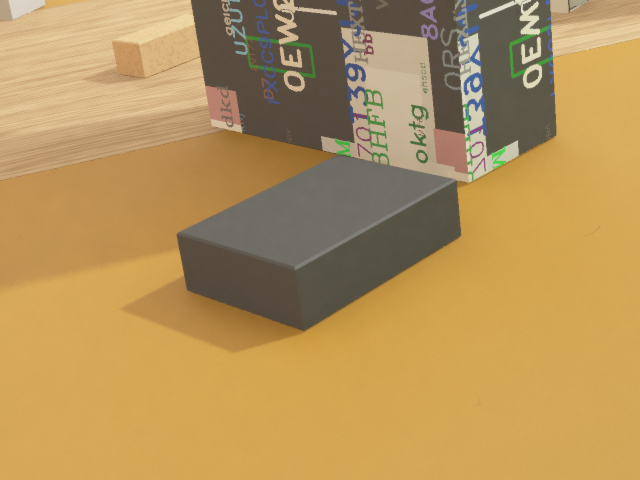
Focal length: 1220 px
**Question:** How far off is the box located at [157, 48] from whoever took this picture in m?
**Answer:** Roughly 0.714 metres.

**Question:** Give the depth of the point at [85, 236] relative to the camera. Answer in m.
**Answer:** 0.503 metres, roughly.

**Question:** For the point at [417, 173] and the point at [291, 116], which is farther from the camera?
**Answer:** I think the point at [291, 116].

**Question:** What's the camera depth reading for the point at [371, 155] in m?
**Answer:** Depth: 0.537 metres.

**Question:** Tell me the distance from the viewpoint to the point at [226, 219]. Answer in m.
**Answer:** The depth is 0.437 metres.

